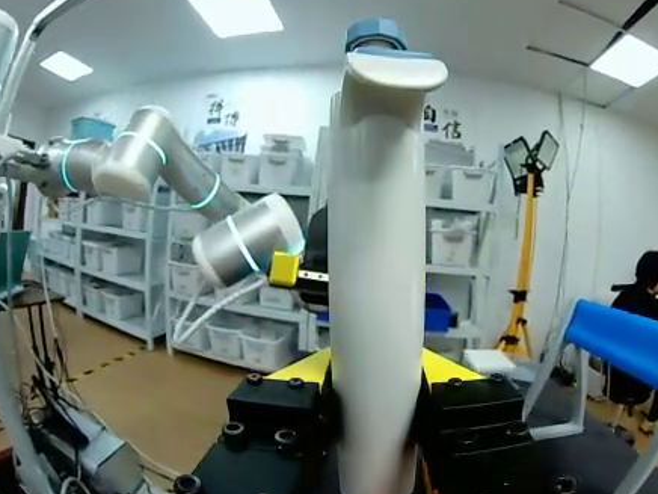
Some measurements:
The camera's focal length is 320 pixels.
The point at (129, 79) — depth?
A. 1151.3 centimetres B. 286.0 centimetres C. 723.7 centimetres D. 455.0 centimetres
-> B. 286.0 centimetres
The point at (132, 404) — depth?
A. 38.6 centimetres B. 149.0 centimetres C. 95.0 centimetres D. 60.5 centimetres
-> B. 149.0 centimetres
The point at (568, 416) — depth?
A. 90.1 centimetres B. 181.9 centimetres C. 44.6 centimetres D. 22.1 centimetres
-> C. 44.6 centimetres
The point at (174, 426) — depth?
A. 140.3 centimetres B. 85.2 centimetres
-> A. 140.3 centimetres
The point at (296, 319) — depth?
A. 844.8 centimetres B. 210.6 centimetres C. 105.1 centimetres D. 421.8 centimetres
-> B. 210.6 centimetres
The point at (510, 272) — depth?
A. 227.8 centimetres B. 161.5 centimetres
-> A. 227.8 centimetres
